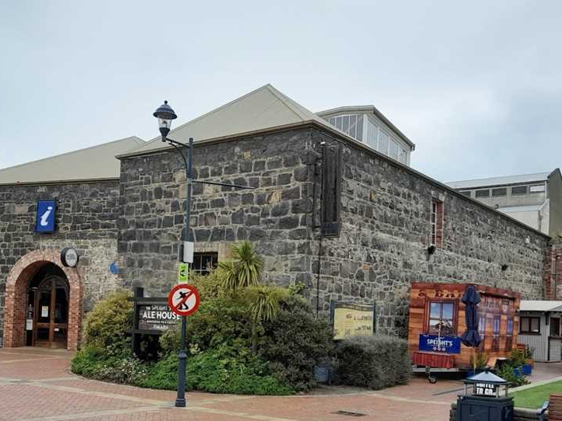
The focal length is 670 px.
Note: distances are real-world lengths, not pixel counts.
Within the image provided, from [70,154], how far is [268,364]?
14.0m

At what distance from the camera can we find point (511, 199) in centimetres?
3772

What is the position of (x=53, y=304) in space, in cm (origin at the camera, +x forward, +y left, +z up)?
(2167, 738, -304)

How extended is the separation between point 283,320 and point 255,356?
915mm

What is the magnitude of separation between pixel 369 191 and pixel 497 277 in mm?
10679

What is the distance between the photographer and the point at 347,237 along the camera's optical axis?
15.9 metres

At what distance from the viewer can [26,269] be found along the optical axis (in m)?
21.5

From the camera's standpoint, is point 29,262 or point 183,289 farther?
point 29,262

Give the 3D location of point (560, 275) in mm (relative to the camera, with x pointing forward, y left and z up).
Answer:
(31092, -12756, -2959)

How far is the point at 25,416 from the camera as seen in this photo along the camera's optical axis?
990cm

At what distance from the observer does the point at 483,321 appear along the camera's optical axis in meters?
17.5

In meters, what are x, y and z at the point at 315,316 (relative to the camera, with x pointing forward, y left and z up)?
(14.55, -0.75, -2.29)

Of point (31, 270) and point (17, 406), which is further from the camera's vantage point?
point (31, 270)

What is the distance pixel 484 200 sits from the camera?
1521 inches

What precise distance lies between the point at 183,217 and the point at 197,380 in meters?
5.18

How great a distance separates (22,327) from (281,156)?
1152 cm

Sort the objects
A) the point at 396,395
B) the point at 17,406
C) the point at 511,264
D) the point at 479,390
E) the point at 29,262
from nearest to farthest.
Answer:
the point at 479,390 < the point at 17,406 < the point at 396,395 < the point at 29,262 < the point at 511,264

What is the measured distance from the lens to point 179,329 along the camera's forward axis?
46.9 feet

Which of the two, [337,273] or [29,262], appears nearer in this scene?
[337,273]

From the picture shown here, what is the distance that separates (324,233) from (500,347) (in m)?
7.07

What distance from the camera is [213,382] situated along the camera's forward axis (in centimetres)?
1297

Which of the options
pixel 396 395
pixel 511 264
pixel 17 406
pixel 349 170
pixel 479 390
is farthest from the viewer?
pixel 511 264

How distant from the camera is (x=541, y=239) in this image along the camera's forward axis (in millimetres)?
31101
